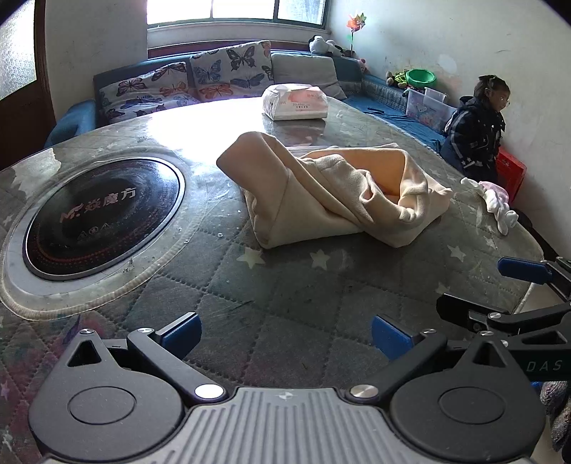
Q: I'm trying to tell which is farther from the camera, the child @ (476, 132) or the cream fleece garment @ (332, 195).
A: The child
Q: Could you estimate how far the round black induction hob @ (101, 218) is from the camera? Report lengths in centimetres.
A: Roughly 25.0 centimetres
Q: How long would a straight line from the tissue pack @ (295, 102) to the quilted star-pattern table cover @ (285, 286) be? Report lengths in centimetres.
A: Roughly 40.5 centimetres
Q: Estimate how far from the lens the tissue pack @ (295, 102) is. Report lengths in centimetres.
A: Roughly 46.0 centimetres
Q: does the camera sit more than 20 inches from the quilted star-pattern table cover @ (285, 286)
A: Nope
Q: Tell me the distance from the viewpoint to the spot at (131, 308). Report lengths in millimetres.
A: Roughly 180 millimetres
